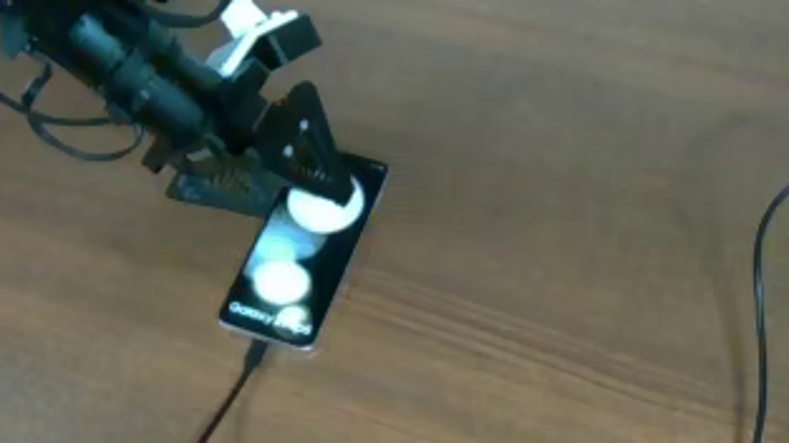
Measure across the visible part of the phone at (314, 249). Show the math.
Actual size ≈ 7.0 cm
Endpoints: (263, 226), (346, 264)
Size in the image = sqrt((346 - 263)^2 + (264 - 226)^2) = 91 px
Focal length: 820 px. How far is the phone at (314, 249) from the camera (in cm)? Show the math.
Depth = focal length * actual size / size in the image = 820 * 7.0 / 91 = 63.1 cm
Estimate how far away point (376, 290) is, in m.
0.585
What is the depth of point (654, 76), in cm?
68.2
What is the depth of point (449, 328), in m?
0.569
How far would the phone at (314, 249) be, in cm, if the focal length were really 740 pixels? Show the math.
Depth = focal length * actual size / size in the image = 740 * 7.0 / 91 = 56.9 cm
